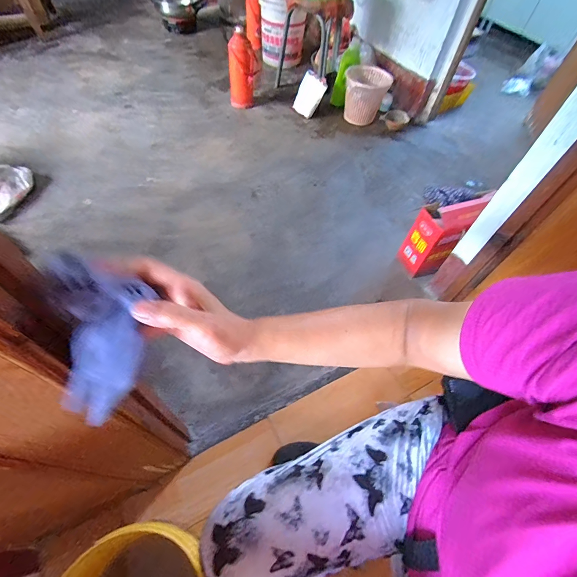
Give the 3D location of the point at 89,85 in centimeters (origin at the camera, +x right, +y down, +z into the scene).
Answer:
(-106.6, -108.4, 168.6)

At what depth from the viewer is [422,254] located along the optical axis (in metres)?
1.086

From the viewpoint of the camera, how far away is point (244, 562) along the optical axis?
0.364 meters

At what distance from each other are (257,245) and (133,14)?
2057 millimetres

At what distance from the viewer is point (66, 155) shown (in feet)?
4.516

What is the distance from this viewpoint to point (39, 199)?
4.017 feet

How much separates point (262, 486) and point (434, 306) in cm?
32.7

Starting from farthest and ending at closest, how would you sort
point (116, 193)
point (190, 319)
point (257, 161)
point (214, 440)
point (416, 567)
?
1. point (257, 161)
2. point (116, 193)
3. point (214, 440)
4. point (416, 567)
5. point (190, 319)

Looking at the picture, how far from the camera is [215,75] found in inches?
80.06

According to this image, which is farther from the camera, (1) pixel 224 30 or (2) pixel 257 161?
(1) pixel 224 30

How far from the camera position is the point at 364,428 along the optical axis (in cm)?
50.0

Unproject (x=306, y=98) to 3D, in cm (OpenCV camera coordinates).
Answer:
(9.4, -99.6, 165.2)

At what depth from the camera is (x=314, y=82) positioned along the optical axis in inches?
62.90

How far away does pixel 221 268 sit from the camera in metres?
1.129

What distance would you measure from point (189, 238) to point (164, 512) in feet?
2.788

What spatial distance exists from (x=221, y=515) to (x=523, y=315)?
0.421 m

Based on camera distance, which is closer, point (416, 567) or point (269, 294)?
point (416, 567)

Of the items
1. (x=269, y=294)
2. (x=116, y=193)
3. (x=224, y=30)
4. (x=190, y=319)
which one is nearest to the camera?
(x=190, y=319)

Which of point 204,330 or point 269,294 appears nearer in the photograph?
point 204,330

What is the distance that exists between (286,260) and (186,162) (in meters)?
0.703

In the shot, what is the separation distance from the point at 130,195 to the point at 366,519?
1.353 m

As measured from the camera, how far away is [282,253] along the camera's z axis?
3.906 ft

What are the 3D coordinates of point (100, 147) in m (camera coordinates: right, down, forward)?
(-0.859, -0.643, 1.441)
